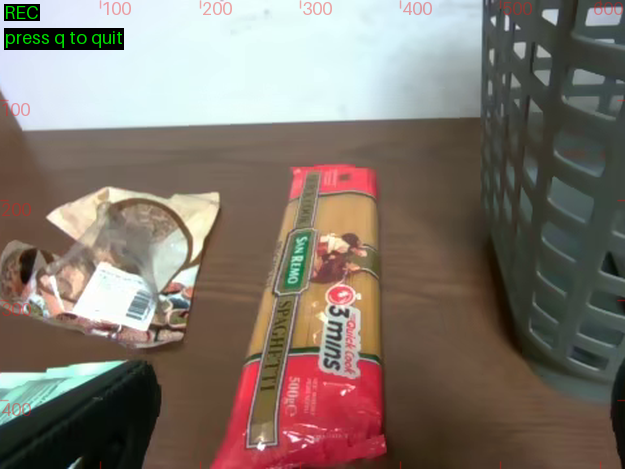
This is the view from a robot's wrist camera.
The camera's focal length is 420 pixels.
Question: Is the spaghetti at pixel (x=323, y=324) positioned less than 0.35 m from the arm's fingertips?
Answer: Yes.

